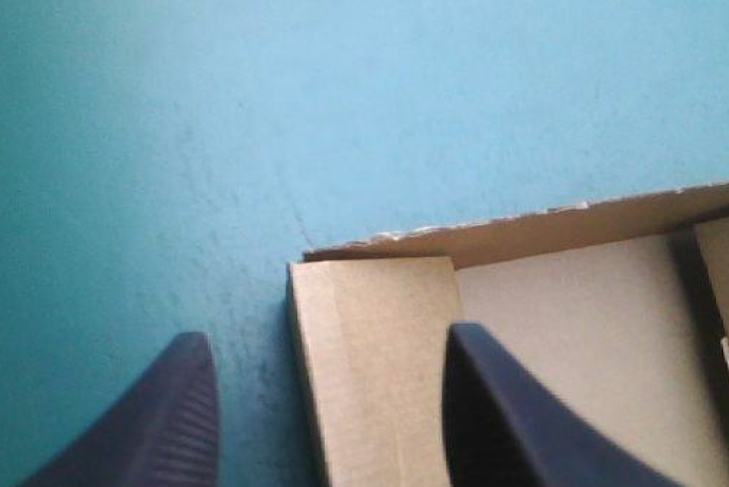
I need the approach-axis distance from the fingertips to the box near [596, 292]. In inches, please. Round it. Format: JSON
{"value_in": 10}

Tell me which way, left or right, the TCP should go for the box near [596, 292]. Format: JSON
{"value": "right"}

